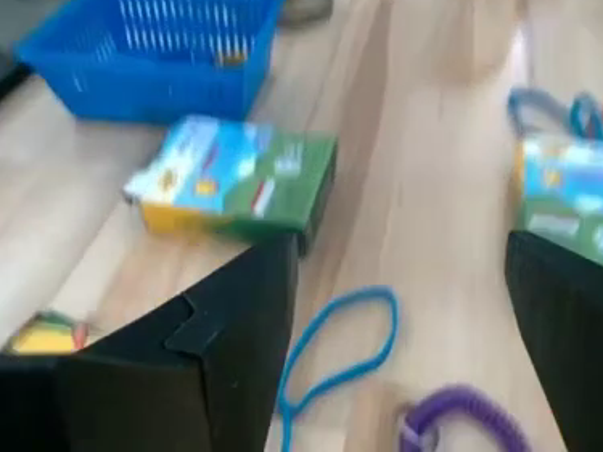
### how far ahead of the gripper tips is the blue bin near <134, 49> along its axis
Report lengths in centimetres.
33.9

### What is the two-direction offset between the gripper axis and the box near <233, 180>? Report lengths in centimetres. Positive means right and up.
-8.0, -5.2

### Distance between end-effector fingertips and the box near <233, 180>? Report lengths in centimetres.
20.0

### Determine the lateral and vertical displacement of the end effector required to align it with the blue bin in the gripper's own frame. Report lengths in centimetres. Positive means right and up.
-19.7, +0.1

